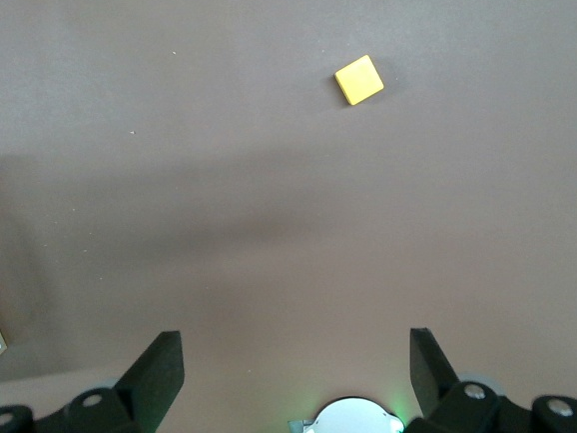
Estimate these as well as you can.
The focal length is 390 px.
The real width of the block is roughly 5 cm.
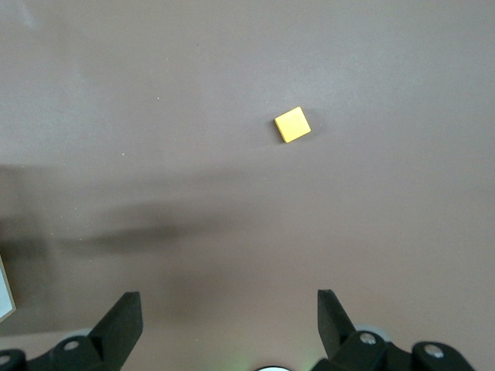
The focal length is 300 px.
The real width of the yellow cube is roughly 5 cm.
